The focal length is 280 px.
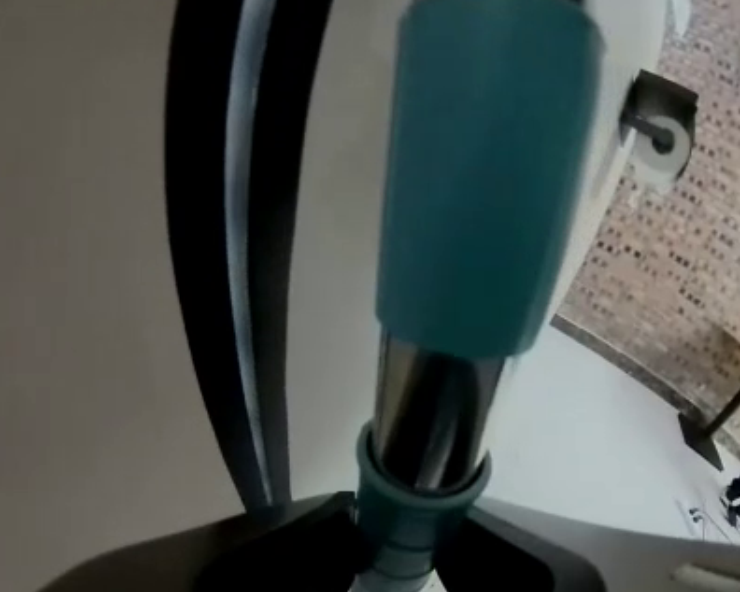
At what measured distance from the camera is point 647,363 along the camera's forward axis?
1.332 m

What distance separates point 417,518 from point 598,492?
136.5 centimetres

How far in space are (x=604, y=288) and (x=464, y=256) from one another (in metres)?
2.238

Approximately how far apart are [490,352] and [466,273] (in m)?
0.013

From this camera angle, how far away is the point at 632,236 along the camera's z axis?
1.480 meters

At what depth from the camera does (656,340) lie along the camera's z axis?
51.32 inches

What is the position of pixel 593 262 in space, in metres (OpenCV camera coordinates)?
(1.554, -0.304, 1.686)

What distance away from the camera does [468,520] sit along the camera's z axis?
0.058 m

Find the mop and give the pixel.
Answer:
[479,161]

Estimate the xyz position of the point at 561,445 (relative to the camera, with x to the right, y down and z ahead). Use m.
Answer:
(0.810, 0.602, 0.920)

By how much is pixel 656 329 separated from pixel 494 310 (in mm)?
2224

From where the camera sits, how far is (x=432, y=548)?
0.059 metres

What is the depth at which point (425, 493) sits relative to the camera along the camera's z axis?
53 millimetres

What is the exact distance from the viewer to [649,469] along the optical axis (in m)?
0.812

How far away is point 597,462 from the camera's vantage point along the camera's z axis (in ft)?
2.800
